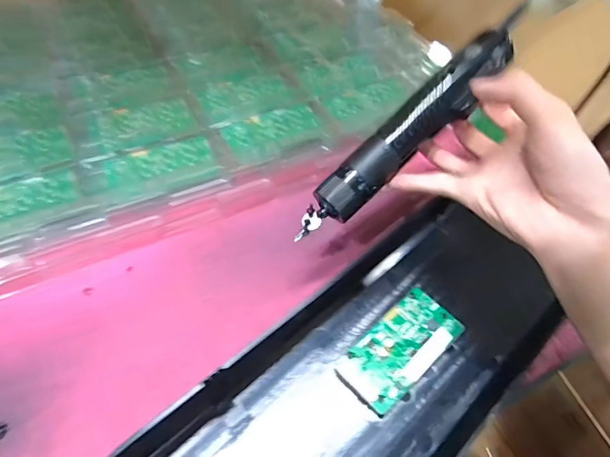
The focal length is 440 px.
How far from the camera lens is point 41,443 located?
286 millimetres

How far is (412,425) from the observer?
0.293m

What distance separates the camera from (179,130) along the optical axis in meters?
0.442

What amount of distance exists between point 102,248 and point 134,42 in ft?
0.947

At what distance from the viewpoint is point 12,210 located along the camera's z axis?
14.68 inches

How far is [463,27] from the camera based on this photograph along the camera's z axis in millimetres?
709

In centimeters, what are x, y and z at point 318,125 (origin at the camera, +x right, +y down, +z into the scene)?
(1.4, -10.4, 44.0)

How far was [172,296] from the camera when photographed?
0.354 metres

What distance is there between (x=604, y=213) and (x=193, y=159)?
328 mm

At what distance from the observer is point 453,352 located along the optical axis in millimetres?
321

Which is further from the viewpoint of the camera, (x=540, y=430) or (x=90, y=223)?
(x=540, y=430)

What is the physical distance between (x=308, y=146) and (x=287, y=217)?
0.254 feet

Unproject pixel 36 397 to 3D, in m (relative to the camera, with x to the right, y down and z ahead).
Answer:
(-0.177, 0.112, 0.303)

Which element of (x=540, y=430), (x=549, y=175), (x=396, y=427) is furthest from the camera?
(x=540, y=430)

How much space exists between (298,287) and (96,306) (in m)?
0.154

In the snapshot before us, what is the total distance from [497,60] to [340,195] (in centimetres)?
16.5

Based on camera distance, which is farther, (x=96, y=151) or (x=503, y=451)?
(x=503, y=451)

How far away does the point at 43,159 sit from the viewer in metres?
0.411

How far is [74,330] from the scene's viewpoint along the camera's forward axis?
33.3cm

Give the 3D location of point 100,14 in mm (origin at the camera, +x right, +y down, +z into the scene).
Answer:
(-256, -270, 572)

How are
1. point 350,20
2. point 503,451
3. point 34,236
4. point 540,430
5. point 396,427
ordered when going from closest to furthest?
point 396,427 → point 34,236 → point 350,20 → point 540,430 → point 503,451

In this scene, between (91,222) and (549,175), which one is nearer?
(549,175)

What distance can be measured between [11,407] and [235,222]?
0.653 feet
